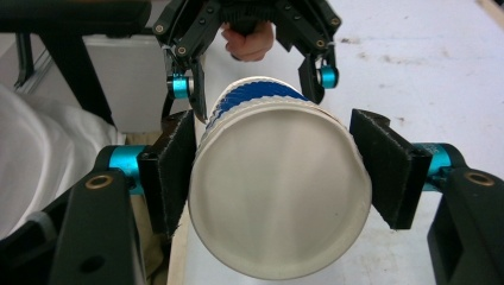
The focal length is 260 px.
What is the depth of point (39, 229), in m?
0.065
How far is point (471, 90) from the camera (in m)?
0.360
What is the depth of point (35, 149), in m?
0.281
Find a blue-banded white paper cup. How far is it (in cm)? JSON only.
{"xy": [281, 192], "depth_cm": 8.7}
